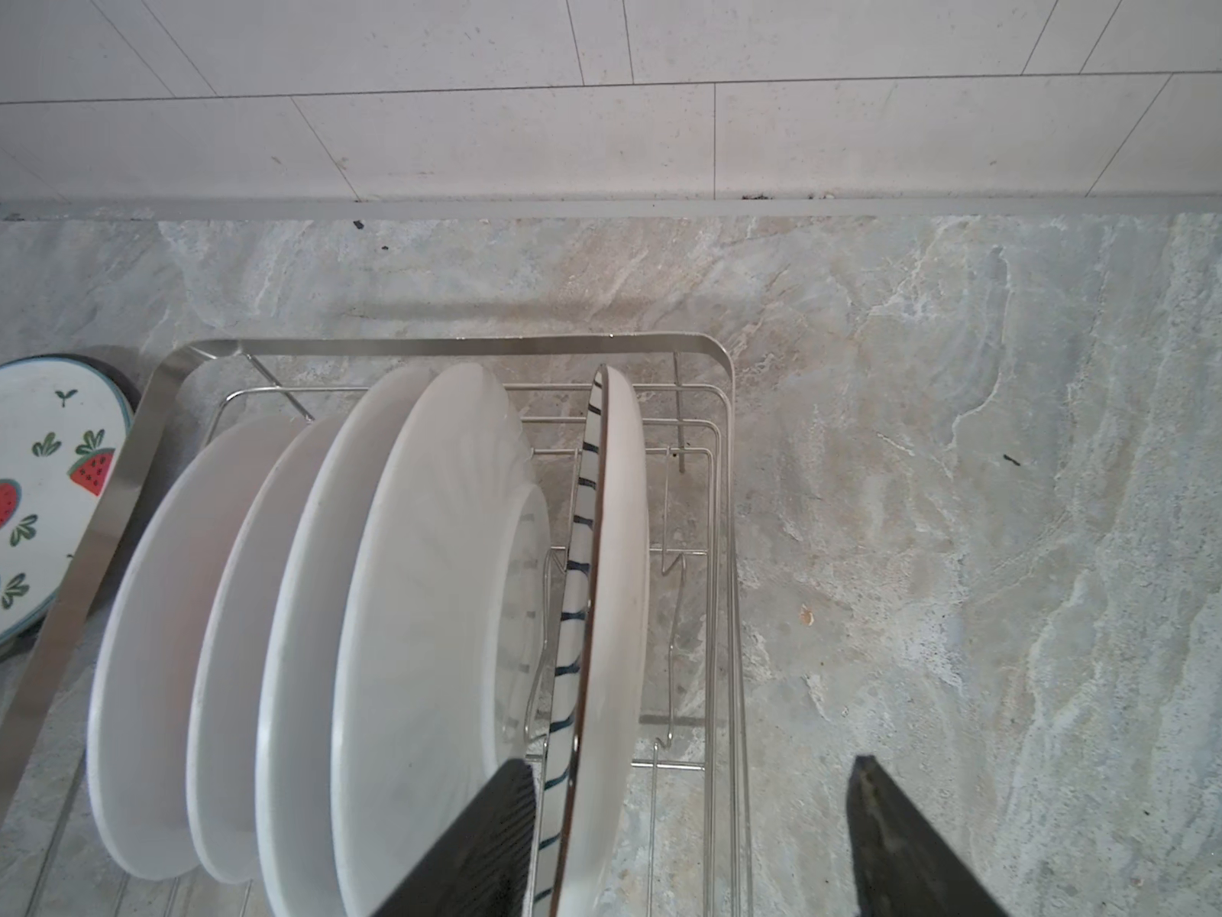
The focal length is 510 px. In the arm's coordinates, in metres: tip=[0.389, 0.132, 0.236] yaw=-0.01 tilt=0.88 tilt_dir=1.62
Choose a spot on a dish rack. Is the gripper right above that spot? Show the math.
Dish rack: at (696, 876)
Going straight down, the gripper lands at: (713, 746)
Error right in the picture ≈ -0.010 m
Error up in the picture ≈ -0.060 m
Picture right, in the arm's axes = (cos(yaw), sin(yaw)) = (cos(-0.01), sin(-0.01)) = (1.000, -0.010)
Picture up, in the arm's axes = (-sin(yaw), cos(yaw)) = (0.010, 1.000)
Move = error right * picture right + error up * picture up = -0.010 * (1.000, -0.010) + (-0.060) * (0.010, 1.000) = (-0.011, -0.060) m
New position = tip + move = (0.389, 0.132) + (-0.011, -0.060) = (0.378, 0.072) m
Length of the move = sqrt((-0.011)^2 + (-0.060)^2) = 0.061 m
Lined up (within 0.02 m)? 0.061 >= 0.02, so no
